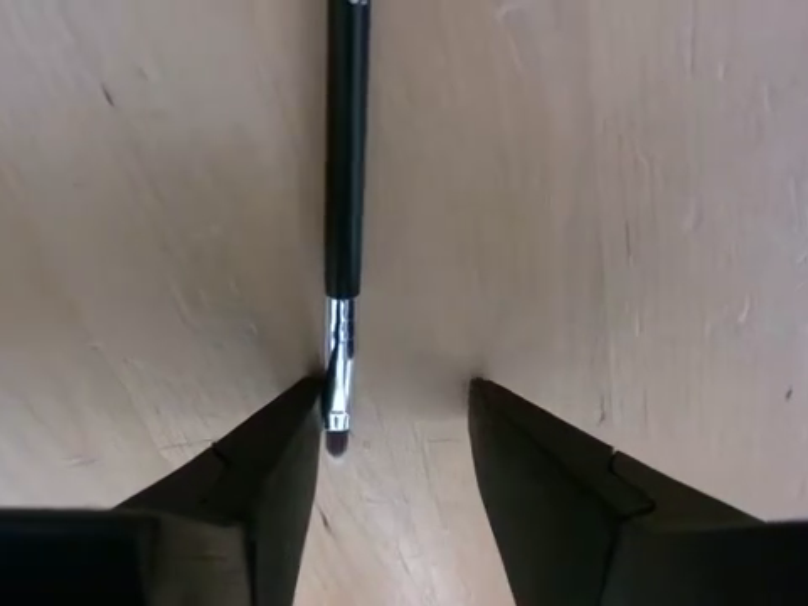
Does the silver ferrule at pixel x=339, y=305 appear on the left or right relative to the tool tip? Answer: Left
